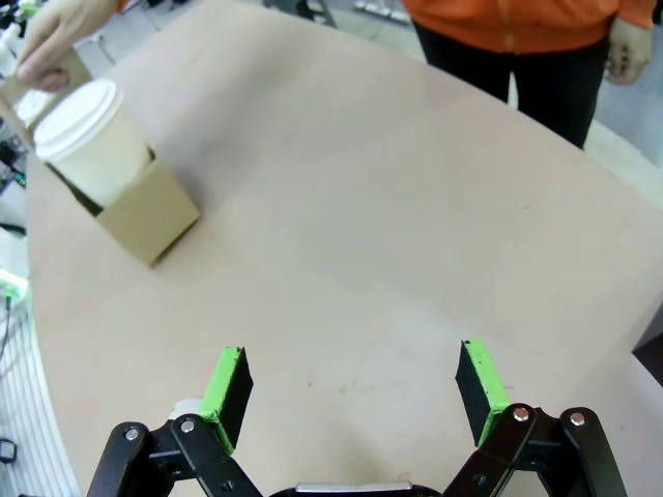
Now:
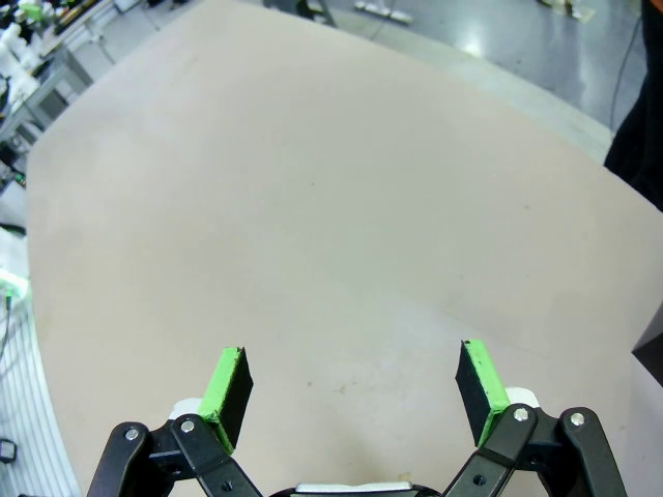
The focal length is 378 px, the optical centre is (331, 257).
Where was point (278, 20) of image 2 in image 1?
[278, 20]
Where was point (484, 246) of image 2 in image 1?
[484, 247]
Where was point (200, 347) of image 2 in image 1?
[200, 347]
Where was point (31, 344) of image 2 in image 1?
[31, 344]
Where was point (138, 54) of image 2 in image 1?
[138, 54]
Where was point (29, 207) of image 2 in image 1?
[29, 207]
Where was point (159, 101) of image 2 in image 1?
[159, 102]
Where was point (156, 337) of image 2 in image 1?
[157, 337]
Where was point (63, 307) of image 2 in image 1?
[64, 307]
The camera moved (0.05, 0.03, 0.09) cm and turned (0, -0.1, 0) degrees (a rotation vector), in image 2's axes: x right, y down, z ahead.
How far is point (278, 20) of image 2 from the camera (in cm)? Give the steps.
Same point in image 1: (278, 20)
Lens distortion: too large to triangulate
Depth ≈ 56.3 cm
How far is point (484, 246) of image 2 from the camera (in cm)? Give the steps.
Same point in image 1: (484, 247)
Lens distortion: too large to triangulate
Depth ≈ 28.5 cm
